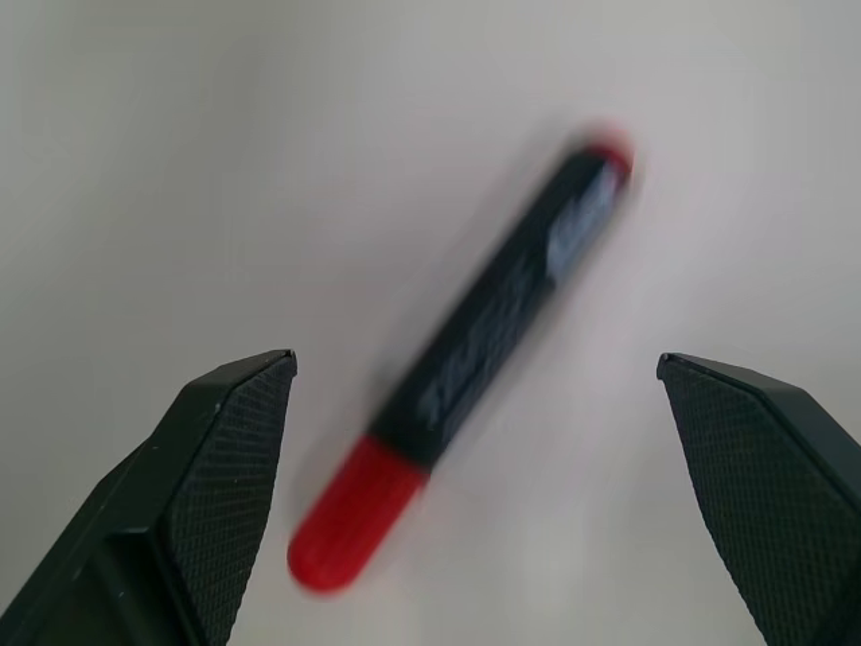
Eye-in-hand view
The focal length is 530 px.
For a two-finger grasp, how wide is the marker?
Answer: roughly 17 mm
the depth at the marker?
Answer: roughly 121 mm
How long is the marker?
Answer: roughly 133 mm
